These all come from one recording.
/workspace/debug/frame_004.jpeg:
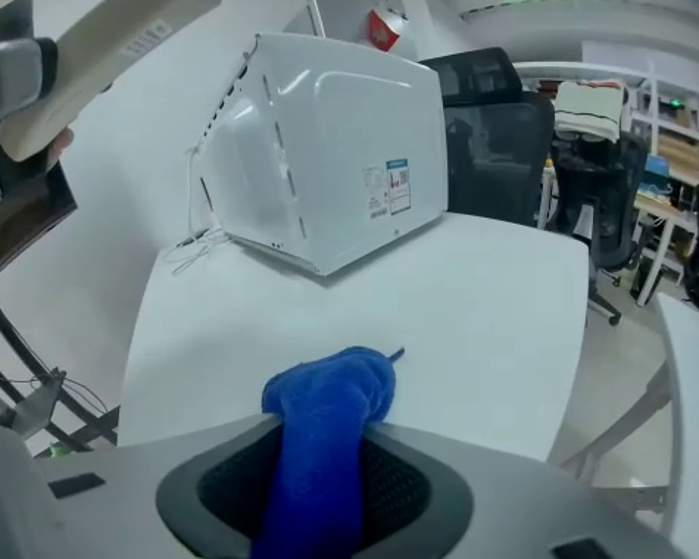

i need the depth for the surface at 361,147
around 8.9 inches

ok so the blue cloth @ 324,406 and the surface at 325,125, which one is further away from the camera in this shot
the surface at 325,125

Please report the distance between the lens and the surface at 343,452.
around 3.0 inches

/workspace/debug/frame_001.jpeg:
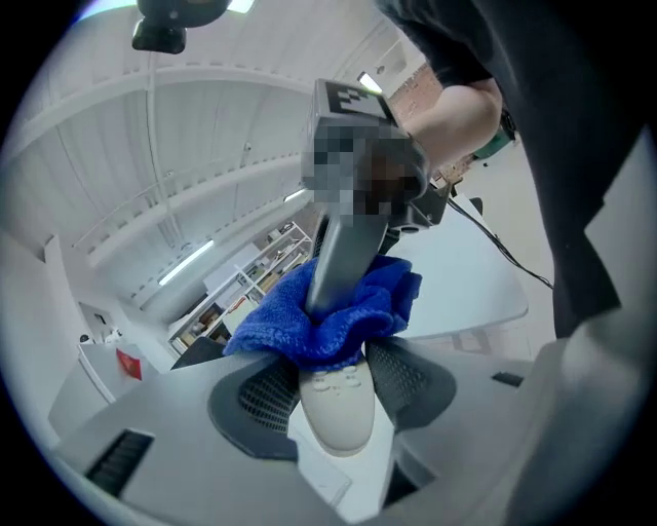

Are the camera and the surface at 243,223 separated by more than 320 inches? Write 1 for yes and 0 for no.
0

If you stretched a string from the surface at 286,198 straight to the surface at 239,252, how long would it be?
around 78.3 inches

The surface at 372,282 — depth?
around 3.8 inches

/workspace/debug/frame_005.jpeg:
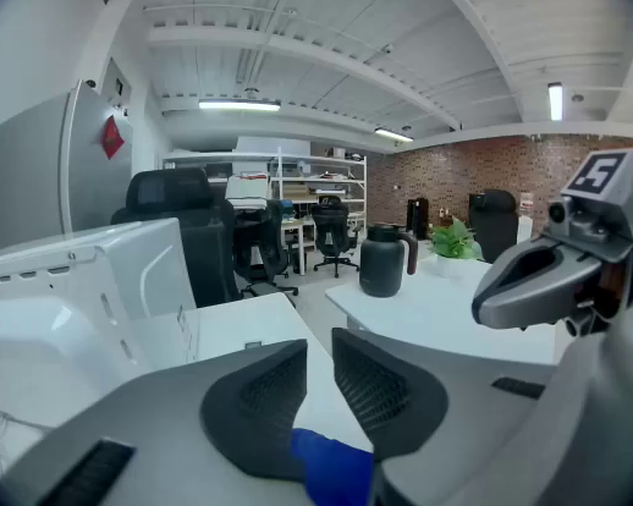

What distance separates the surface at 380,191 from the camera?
around 210.1 inches

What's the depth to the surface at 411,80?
around 76.6 inches

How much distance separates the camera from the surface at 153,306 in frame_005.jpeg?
around 6.4 inches

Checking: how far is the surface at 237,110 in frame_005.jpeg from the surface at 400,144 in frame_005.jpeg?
around 170.0 inches

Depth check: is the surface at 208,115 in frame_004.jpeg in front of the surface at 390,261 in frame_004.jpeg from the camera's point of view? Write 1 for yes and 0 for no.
0

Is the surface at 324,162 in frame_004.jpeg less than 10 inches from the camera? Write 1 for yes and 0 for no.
1

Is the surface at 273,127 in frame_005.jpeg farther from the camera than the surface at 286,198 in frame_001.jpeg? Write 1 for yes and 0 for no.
0

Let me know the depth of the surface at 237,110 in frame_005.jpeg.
around 103.3 inches

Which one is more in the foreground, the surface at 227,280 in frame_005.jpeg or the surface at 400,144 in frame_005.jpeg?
the surface at 227,280 in frame_005.jpeg

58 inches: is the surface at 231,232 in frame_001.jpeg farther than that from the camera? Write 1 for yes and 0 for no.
1

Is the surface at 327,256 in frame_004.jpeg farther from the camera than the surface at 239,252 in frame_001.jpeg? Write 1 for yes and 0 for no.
0

